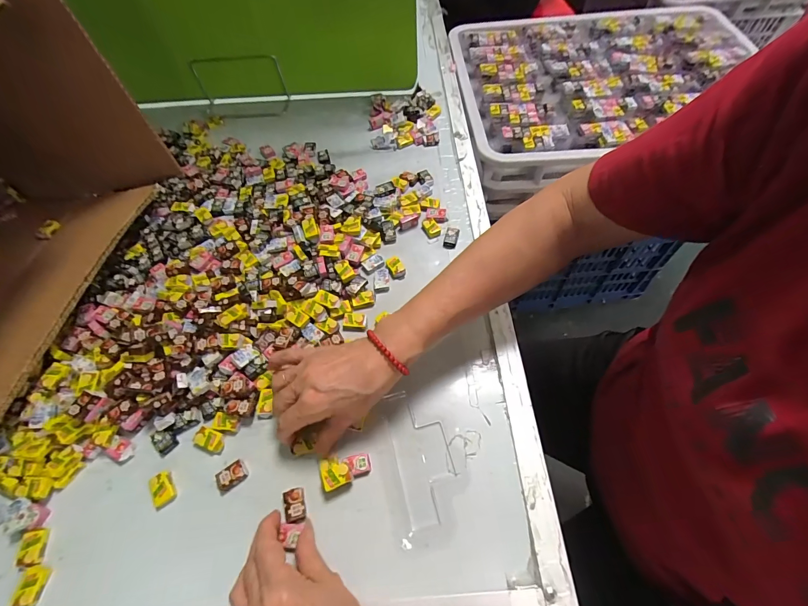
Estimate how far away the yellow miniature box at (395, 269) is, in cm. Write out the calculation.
Edges: (390, 257), (402, 279)
Real span ≈ 3.0 cm
Span in the image = √((402 - 390)² + (279 - 257)²) = 25 px
Focal length ≈ 370 px
Distance = focal length · real span / span in the image = 370 · 3.0 / 25 = 44.4 cm
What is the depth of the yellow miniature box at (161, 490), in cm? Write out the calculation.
Edges: (157, 473), (167, 505)
Real span ≈ 3.0 cm
Span in the image = √((167 - 157)² + (505 - 473)²) = 34 px
Distance = focal length · real span / span in the image = 370 · 3.0 / 34 = 32.6 cm
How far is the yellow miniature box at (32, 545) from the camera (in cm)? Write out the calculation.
Edges: (36, 528), (27, 567)
Real span ≈ 3.5 cm
Span in the image = √((36 - 27)² + (567 - 528)²) = 40 px
Distance = focal length · real span / span in the image = 370 · 3.5 / 40 = 32.4 cm
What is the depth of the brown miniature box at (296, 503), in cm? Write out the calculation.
Edges: (293, 488), (296, 523)
Real span ≈ 3.2 cm
Span in the image = √((296 - 293)² + (523 - 488)²) = 35 px
Distance = focal length · real span / span in the image = 370 · 3.2 / 35 = 33.8 cm
